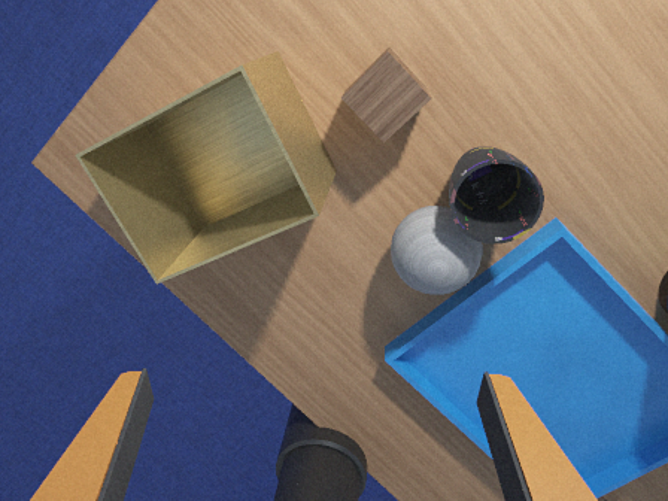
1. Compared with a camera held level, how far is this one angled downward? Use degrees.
65
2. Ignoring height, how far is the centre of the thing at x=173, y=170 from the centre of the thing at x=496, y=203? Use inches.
7.5
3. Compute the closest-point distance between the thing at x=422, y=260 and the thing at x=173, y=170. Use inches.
2.3
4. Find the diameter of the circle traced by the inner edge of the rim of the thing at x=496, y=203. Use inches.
2.0
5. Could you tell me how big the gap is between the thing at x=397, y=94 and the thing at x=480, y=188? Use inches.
1.8
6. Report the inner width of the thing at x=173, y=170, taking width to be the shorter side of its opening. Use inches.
3.8
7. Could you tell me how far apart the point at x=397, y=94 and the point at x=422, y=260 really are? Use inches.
4.5
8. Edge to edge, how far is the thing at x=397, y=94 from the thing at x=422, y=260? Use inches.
2.3
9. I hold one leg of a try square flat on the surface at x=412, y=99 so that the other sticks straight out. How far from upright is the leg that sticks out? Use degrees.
0
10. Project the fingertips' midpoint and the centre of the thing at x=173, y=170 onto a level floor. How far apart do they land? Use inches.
4.4
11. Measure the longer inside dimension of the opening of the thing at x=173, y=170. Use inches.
4.8
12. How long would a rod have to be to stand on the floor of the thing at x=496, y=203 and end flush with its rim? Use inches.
2.6
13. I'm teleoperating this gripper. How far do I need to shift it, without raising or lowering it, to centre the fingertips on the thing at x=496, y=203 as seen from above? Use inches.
3.6
